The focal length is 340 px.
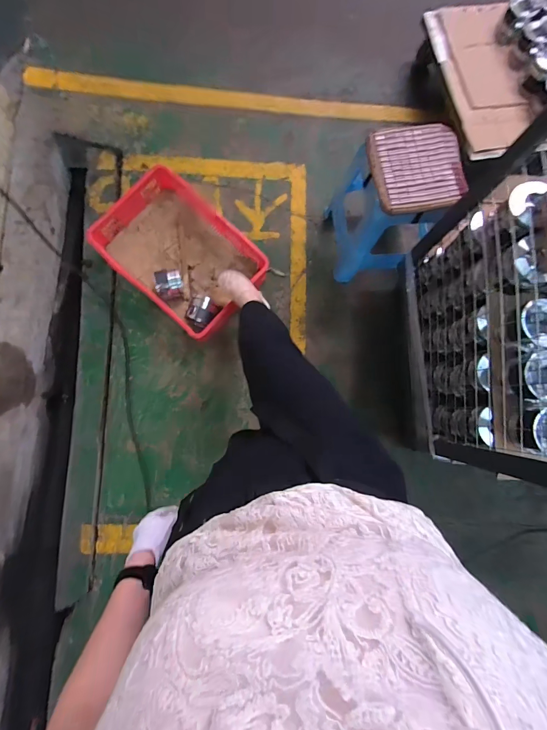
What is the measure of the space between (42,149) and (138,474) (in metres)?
1.402

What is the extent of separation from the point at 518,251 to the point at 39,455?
1.811 meters

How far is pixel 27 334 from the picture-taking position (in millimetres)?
1326

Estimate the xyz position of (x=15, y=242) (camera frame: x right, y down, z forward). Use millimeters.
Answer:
(-1063, -503, 1383)

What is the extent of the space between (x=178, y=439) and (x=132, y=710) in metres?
1.250

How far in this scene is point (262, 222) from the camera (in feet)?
4.892

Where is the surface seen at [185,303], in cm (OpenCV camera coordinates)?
(-37.2, -26.0, 142.7)

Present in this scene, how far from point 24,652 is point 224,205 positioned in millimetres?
2075

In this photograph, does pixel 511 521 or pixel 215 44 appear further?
pixel 215 44

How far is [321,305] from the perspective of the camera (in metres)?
1.483

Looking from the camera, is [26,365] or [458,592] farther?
[26,365]

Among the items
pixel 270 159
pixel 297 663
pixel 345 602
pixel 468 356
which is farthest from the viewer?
pixel 270 159

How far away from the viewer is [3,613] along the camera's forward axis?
50.63 inches

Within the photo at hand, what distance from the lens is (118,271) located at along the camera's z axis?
1.395 metres

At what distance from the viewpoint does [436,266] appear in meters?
1.108

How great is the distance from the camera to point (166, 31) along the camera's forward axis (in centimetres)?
161.0

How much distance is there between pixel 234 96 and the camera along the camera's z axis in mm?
1690

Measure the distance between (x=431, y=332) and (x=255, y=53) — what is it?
167.6cm

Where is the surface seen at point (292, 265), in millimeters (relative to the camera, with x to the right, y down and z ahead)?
(86, -439, 1491)

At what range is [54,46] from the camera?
1500mm

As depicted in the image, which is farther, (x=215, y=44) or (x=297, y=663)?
(x=215, y=44)

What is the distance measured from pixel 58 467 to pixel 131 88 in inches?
73.37

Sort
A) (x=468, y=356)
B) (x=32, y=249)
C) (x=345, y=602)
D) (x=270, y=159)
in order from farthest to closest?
(x=270, y=159)
(x=32, y=249)
(x=468, y=356)
(x=345, y=602)
